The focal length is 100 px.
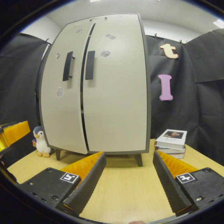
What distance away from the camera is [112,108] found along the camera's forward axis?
36.2 centimetres

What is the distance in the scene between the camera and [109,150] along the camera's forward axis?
1.261 feet

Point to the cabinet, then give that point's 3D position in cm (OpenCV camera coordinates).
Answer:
(115, 102), at (1.1, -3.8, 35.8)

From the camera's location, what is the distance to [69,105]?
0.339 meters

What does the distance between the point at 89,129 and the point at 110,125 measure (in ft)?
0.286

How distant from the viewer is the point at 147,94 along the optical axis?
351 millimetres

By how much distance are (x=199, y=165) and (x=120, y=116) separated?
1.641 feet

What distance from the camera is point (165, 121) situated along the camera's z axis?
853 millimetres

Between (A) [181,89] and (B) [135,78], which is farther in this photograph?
(A) [181,89]

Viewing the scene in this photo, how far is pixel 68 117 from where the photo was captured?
345mm

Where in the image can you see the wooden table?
(127,193)

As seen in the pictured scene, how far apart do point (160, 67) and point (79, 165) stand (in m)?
1.034

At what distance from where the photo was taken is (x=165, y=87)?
80.4cm

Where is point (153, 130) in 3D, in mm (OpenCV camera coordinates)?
(402, 204, 880)

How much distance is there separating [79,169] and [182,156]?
21.89 inches

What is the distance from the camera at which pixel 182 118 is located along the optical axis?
816 millimetres

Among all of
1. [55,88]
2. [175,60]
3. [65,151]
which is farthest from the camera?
[175,60]

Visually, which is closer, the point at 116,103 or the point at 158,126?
the point at 116,103

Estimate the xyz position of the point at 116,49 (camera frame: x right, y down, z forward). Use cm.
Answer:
(0.4, -28.6, 32.8)
